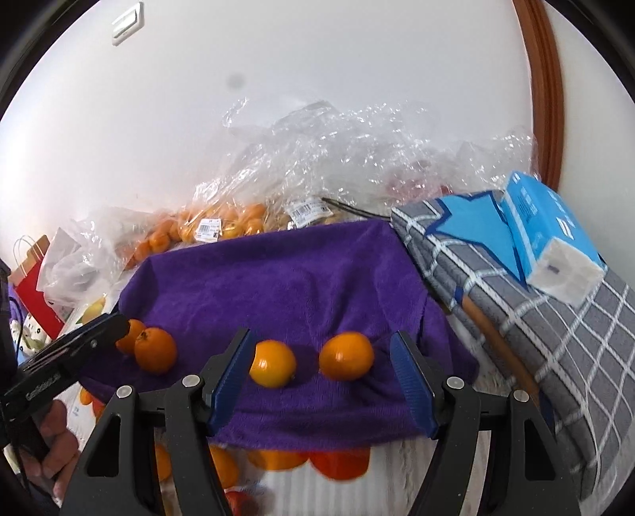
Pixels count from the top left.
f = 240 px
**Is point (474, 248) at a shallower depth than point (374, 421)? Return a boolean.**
False

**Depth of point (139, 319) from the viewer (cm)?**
23.2 centimetres

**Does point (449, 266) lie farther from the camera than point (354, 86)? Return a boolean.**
False

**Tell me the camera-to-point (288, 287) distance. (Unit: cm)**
24.6 centimetres

